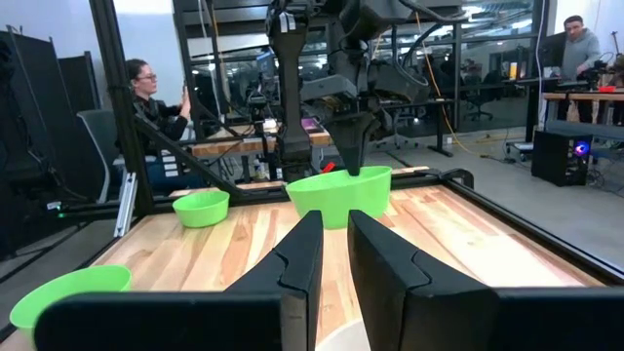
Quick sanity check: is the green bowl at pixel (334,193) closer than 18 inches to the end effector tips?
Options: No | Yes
Yes
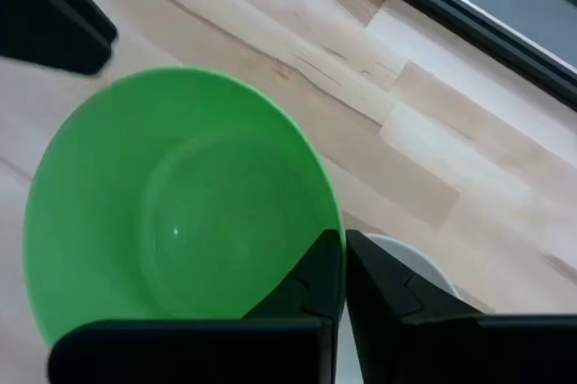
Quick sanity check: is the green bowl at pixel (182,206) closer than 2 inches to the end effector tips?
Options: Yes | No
No
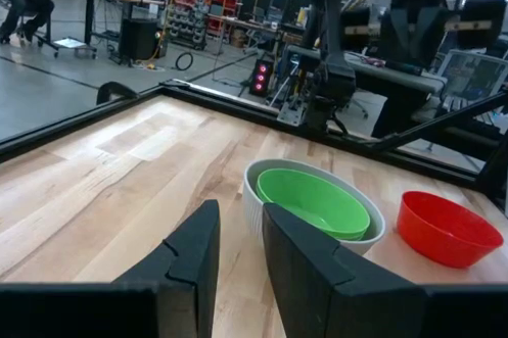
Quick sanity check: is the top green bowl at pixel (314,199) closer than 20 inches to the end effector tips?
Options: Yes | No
Yes
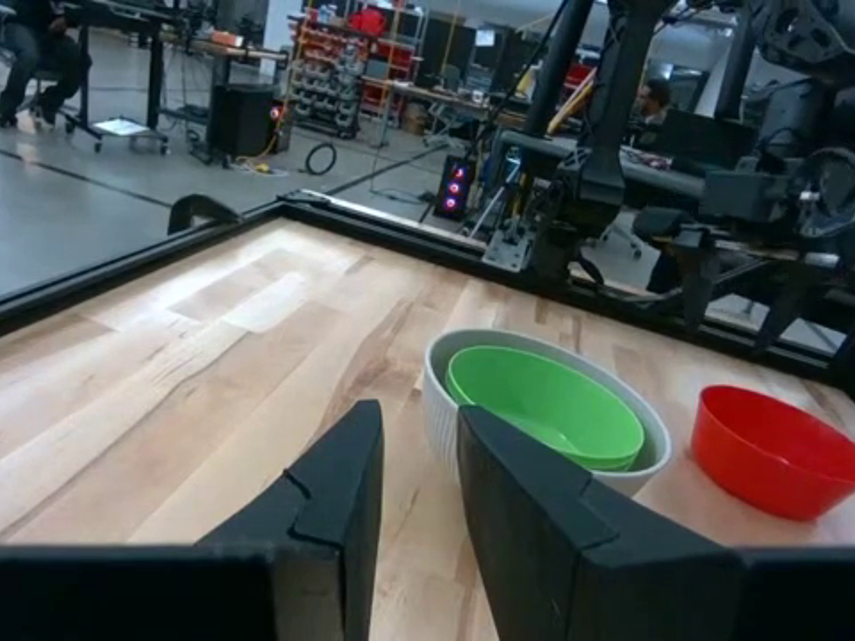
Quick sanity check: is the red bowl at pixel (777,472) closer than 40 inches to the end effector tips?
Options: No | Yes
Yes
